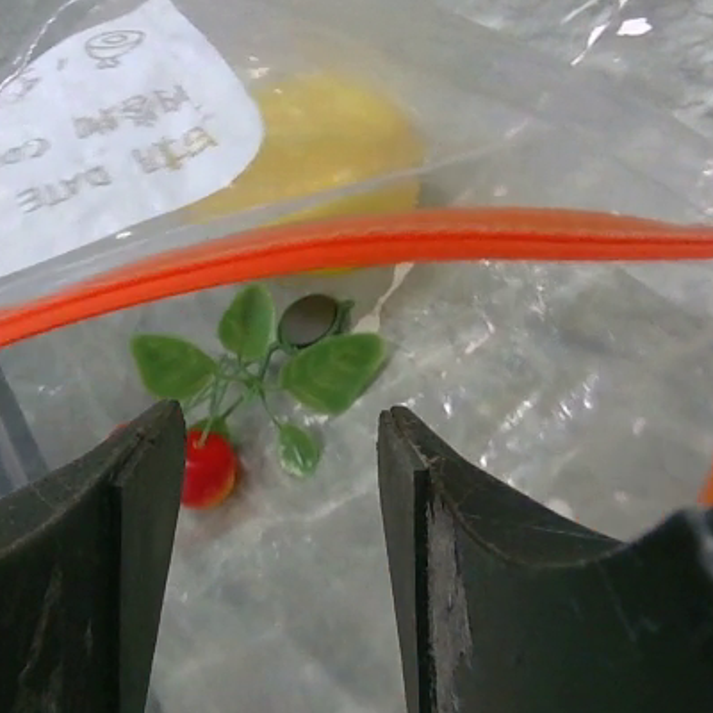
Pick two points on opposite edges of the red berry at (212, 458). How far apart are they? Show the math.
Actual span ≈ 2.3 cm
Edges: (209, 506), (214, 433)
Span in the image = √((214 − 209)² + (506 − 433)²) = 73 px
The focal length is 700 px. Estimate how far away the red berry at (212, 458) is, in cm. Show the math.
Depth = focal length × actual span / span in the image = 700 × 2.3 / 73 = 22.1 cm
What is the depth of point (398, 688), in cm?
18.3
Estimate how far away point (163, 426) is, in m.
0.130
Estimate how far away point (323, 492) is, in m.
0.215
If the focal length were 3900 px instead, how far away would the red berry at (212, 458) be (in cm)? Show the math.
Depth = focal length × actual span / span in the image = 3900 × 2.3 / 73 = 122.9 cm
